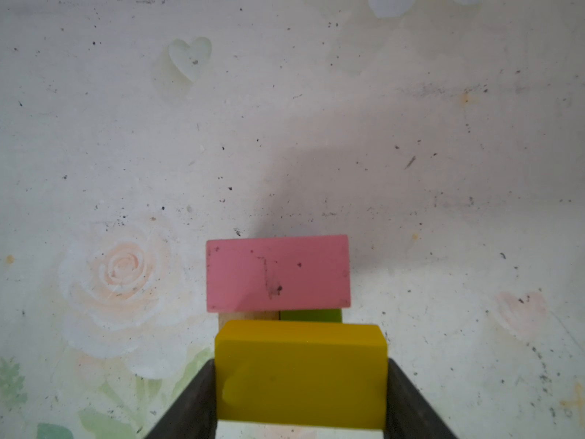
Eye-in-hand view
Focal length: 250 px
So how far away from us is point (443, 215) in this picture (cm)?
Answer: 17.2 centimetres
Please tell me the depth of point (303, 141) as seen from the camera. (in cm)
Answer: 18.4 centimetres
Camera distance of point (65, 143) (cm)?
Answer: 19.5 centimetres
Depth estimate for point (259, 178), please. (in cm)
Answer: 18.3 centimetres
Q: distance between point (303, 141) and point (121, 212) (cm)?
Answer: 14.3 centimetres
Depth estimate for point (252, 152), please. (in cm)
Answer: 18.5 centimetres
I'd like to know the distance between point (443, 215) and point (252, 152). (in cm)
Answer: 14.5 centimetres
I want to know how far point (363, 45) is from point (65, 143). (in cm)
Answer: 23.5 centimetres
